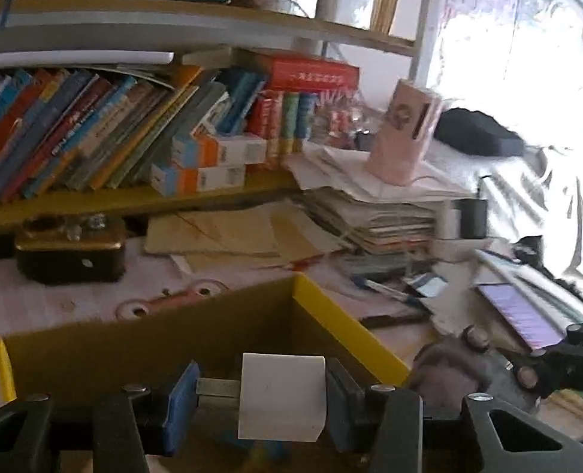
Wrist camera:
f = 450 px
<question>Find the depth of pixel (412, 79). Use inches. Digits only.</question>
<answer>31.9</answer>
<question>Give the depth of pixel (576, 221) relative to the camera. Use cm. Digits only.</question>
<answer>175.4</answer>
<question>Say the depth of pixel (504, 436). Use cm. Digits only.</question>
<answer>8.0</answer>
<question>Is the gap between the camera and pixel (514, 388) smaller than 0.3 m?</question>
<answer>yes</answer>
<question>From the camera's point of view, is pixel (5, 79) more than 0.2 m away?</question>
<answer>yes</answer>
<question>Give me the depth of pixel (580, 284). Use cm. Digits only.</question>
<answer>143.6</answer>
